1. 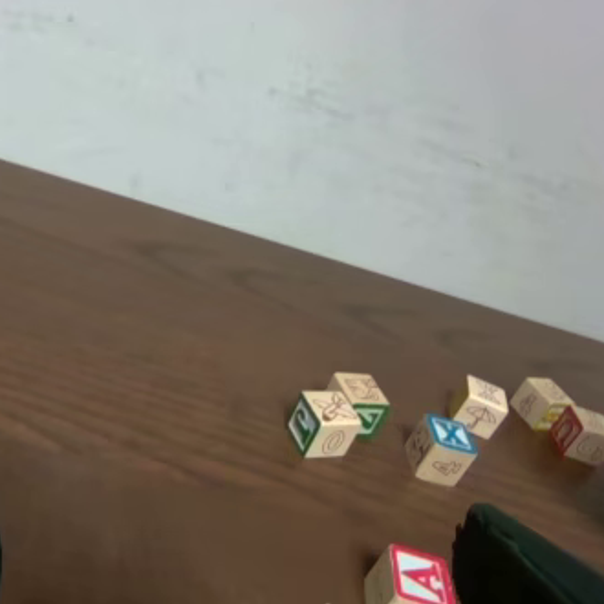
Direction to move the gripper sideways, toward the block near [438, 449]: right.
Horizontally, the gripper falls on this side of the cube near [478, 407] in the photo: left
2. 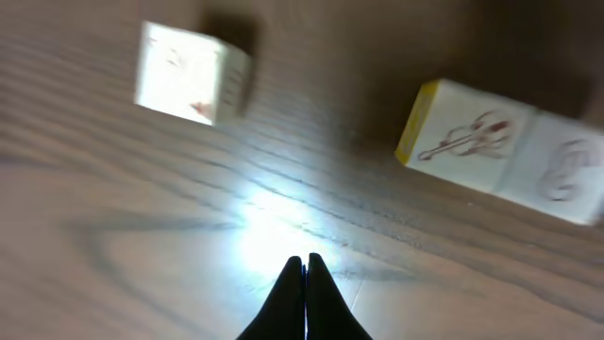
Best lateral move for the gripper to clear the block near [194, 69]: right.
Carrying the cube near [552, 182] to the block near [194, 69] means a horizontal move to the left in the frame.
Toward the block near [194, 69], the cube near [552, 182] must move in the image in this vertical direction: up.
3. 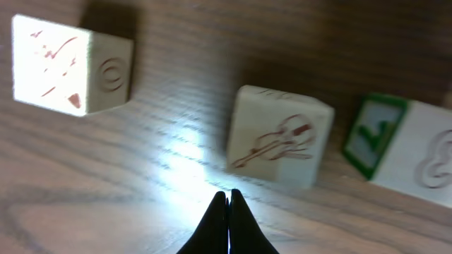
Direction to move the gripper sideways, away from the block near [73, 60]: right.
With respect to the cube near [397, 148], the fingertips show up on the left side of the frame.
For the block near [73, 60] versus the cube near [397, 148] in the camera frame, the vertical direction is up.
